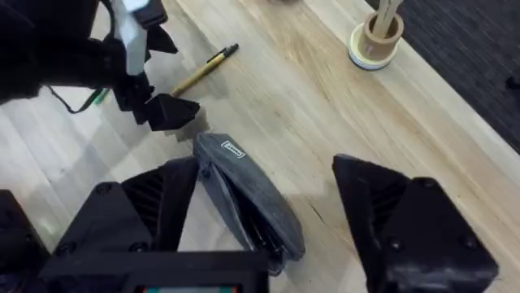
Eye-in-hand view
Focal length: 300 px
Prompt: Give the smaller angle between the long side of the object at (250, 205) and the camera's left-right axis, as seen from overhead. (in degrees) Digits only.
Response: 52

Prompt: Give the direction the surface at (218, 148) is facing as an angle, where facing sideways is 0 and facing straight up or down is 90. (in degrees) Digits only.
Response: 24

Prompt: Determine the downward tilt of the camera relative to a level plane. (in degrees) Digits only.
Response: 80

